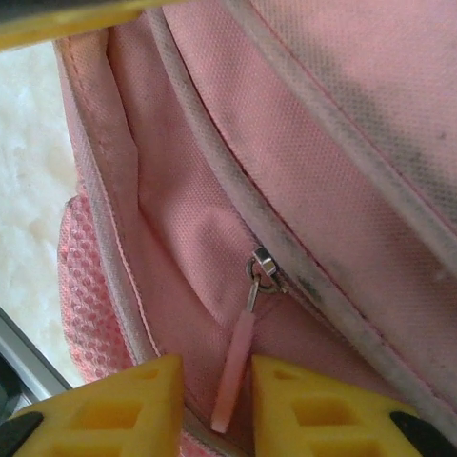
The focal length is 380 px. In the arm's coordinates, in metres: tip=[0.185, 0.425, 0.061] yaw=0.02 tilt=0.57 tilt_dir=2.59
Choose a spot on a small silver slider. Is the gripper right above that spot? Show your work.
Small silver slider: pixel (264, 262)
Where the gripper would land: (216, 374)
Offset right in the image: about 0.010 m
Offset up in the image: about 0.029 m
Image right, in the arm's axes = (cos(yaw), sin(yaw)) = (cos(0.02), sin(0.02)) = (1.000, 0.020)
Image up, in the arm's axes = (-sin(yaw), cos(yaw)) = (-0.020, 1.000)
Move = offset right * image right + offset up * image up = 0.010 * (1.000, 0.020) + 0.029 * (-0.020, 1.000) = (0.009, 0.029) m
New position = tip + move = (0.185, 0.425) + (0.009, 0.029) = (0.194, 0.454) m
Distance to move = sqrt(0.009^2 + 0.029^2) = 0.030 m
Lined up (within 0.02 m)? 0.030 >= 0.02, so no
